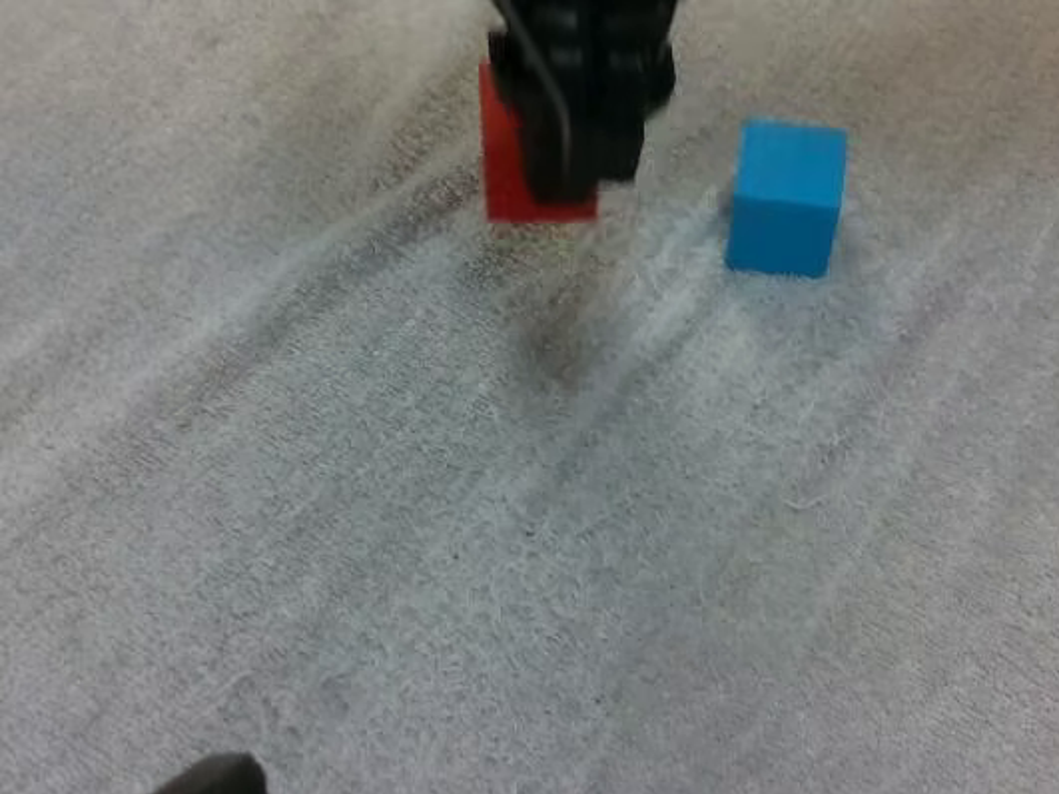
need width of the blue cube
(Unit: mm) Tell me briefly. The width of the blue cube is 38 millimetres.
What is the distance between the camera and the blue cube, in mm? Tell me briefly. The distance between the lens and the blue cube is 435 millimetres.
